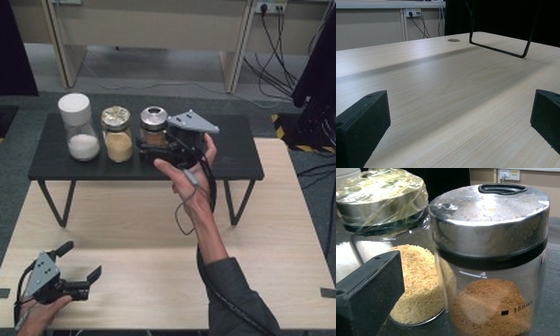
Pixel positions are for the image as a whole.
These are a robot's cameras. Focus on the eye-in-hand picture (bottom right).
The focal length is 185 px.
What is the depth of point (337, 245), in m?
0.159
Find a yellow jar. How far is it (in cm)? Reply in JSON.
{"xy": [416, 282], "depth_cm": 13.3}
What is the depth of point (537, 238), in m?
0.072
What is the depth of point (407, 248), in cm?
12.1
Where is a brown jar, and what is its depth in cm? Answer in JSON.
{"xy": [490, 227], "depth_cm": 6.4}
